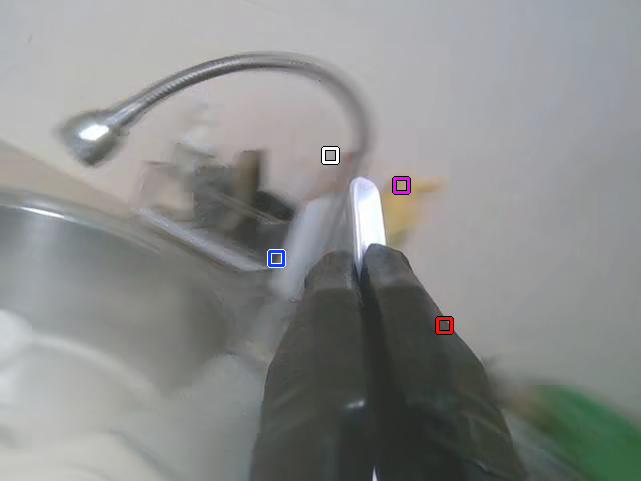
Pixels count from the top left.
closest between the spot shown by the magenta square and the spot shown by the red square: The spot shown by the red square.
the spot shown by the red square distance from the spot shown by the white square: 18.2 in.
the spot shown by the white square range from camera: 20.3 in.
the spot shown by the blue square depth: 19.5 in.
